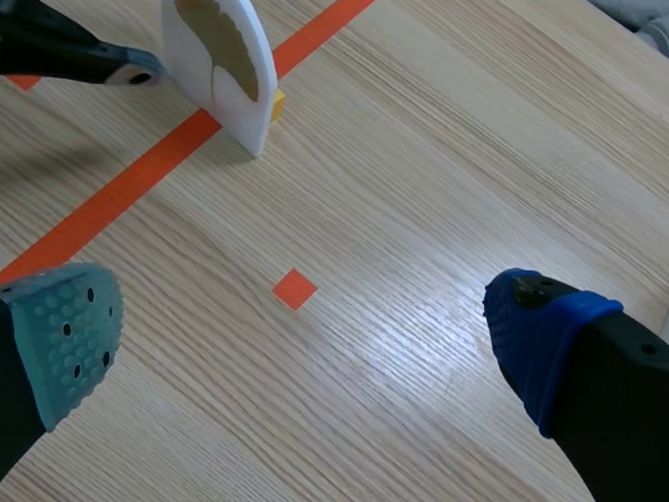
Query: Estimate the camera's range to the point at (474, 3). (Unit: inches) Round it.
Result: ~17in.
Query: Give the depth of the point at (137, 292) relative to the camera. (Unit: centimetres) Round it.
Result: ~29cm.
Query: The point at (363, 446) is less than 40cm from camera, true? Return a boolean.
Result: True
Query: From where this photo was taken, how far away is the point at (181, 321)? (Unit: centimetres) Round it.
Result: ~29cm.
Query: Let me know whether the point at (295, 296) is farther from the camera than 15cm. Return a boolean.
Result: True
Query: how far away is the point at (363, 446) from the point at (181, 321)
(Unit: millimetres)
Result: ~121mm.
